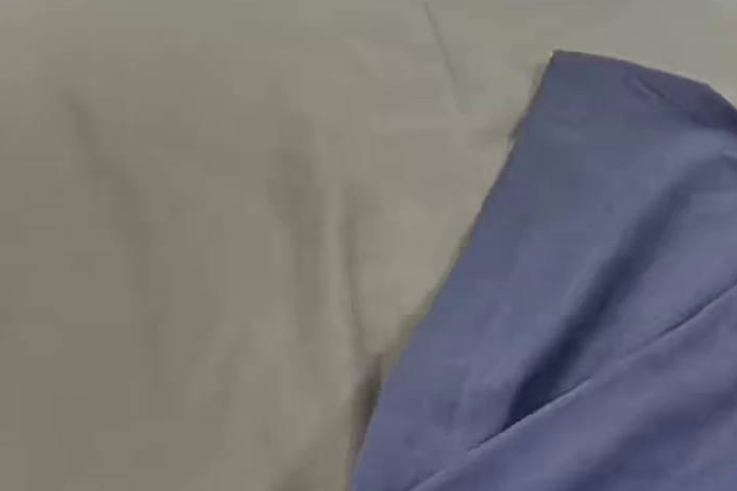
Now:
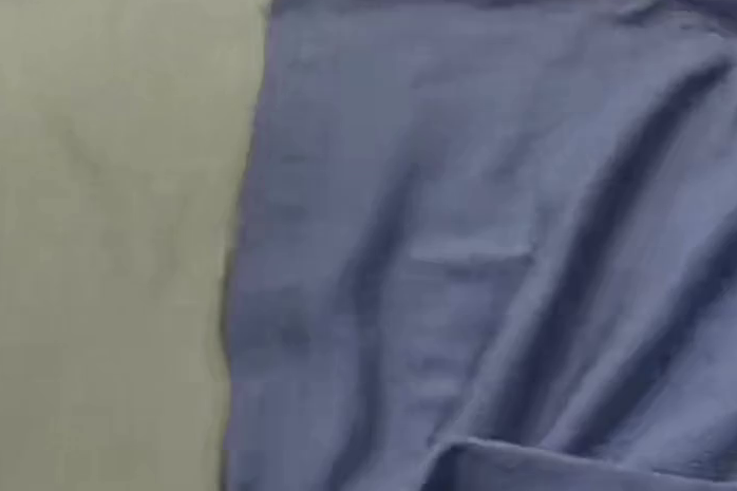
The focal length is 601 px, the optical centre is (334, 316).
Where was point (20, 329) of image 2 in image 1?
[53, 367]
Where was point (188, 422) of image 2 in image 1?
out of view
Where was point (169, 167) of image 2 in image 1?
[201, 192]
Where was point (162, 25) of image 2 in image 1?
out of view
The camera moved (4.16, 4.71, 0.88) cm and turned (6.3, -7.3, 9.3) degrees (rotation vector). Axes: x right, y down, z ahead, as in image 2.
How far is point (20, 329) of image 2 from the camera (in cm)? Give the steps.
In image 1: (53, 367)
Lens distortion: too large to triangulate
Depth by eye ~ 18.6 cm
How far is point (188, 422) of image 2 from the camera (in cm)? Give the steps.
In image 1: out of view, so can't triangulate
Depth by eye ~ 15.8 cm
